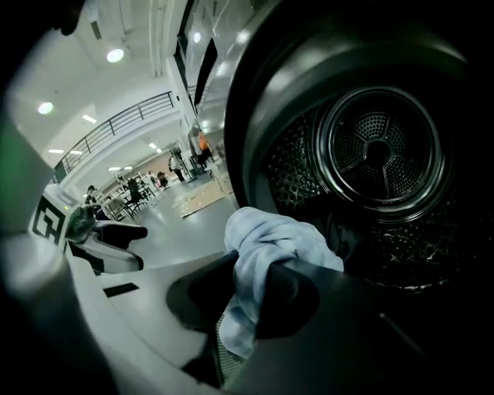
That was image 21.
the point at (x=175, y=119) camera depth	3.57 m
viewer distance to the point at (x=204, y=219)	1.26 m
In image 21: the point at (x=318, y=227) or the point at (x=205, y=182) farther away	the point at (x=205, y=182)
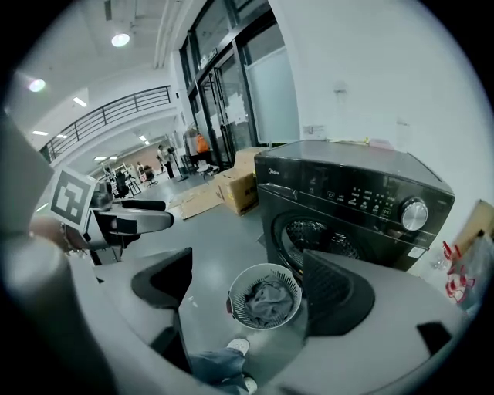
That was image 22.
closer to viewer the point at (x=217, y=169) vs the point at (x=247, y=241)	the point at (x=247, y=241)
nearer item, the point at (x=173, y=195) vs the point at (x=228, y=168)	the point at (x=173, y=195)
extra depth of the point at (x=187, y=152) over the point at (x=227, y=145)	0.74 m
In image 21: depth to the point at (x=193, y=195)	2.14 m
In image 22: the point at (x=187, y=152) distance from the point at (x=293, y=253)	3.73 m
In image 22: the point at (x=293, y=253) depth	0.57 m
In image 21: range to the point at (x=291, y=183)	0.44 m
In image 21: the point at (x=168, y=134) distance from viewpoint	4.21 m
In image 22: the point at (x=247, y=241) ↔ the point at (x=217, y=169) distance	2.60 m
